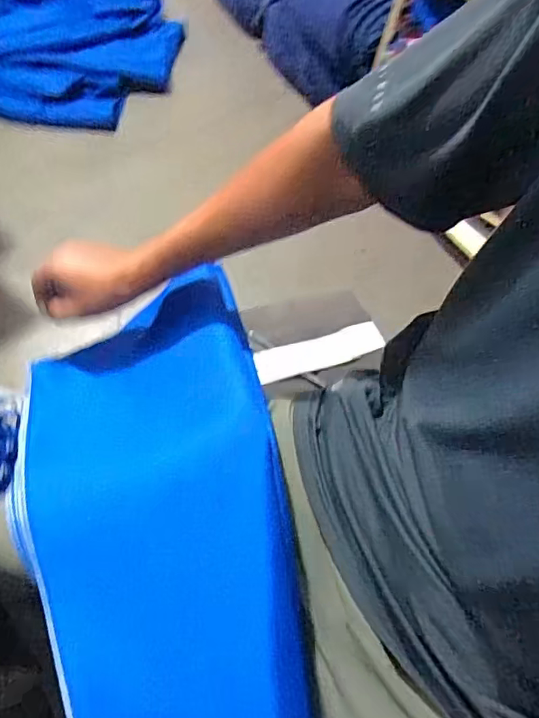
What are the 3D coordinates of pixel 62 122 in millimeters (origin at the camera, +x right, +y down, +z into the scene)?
(-565, -642, 1395)

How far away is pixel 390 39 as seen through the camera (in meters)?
1.275

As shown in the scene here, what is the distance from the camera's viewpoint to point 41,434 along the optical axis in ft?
1.782

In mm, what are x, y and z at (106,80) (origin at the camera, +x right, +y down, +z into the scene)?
(-453, -766, 1434)

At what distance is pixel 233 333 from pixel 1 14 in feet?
4.895

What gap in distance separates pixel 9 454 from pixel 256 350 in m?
0.316

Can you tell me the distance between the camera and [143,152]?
5.143 ft

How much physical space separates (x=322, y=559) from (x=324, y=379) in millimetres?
248

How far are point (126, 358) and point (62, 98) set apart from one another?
1150mm

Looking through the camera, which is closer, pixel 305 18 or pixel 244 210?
pixel 244 210

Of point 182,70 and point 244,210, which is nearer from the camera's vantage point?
point 244,210

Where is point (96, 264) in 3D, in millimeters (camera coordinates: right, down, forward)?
(-180, -97, 532)

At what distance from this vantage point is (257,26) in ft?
5.408

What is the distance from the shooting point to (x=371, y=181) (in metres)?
0.394

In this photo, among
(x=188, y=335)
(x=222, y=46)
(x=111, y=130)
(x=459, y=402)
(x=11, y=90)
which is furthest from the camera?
(x=222, y=46)

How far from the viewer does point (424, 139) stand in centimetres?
34.5

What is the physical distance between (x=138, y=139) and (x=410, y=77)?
1374mm

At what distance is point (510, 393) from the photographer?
0.335 m

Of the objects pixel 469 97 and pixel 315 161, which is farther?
pixel 315 161

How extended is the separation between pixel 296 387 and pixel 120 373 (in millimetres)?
220

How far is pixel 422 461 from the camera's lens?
43.0 cm

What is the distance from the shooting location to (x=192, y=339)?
1.746ft

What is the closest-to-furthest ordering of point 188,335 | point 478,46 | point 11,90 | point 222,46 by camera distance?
point 478,46 → point 188,335 → point 11,90 → point 222,46
